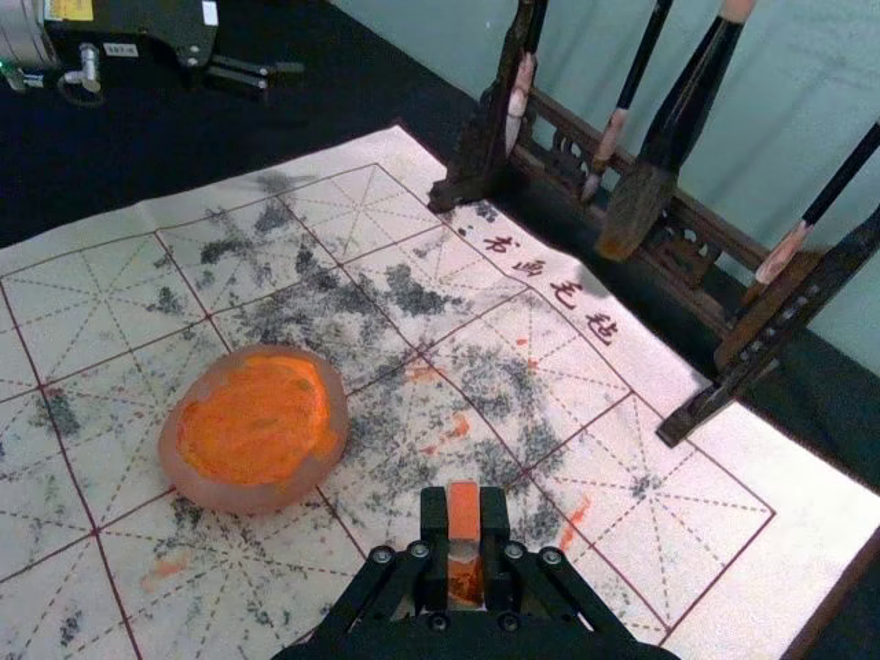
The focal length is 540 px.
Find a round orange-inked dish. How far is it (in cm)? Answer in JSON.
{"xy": [252, 439], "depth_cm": 28.2}
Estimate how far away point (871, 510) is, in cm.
29.8
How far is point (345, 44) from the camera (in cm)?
63.5
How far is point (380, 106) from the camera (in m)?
0.55
